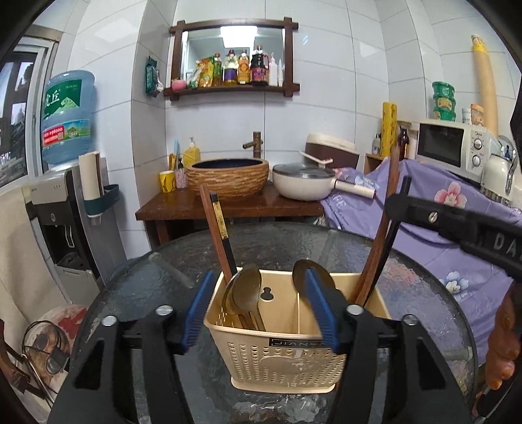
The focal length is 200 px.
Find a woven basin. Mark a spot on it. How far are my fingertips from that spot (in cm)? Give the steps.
Where the fingertips would meet: pixel (260, 271), depth ≈ 13.1 cm
Woven basin: pixel (228, 179), depth ≈ 74.4 cm
Ahead = object depth - fingertip depth = 74.4 - 13.1 = 61.3 cm
Right of the fingertips ≈ -12.2 cm
Down from the fingertips ≈ -18.5 cm
Total distance = √(ahead² + right² + down²) = √(61.3² + (-12.2)² + (-18.5)²) = 65.2 cm
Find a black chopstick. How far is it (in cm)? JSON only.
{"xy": [386, 251], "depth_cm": 14.9}
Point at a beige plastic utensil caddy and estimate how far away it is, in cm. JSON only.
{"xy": [287, 355], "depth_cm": 12.8}
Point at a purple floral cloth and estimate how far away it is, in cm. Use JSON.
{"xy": [426, 246], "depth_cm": 55.8}
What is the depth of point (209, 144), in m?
1.077
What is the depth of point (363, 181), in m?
0.762
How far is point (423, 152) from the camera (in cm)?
74.7
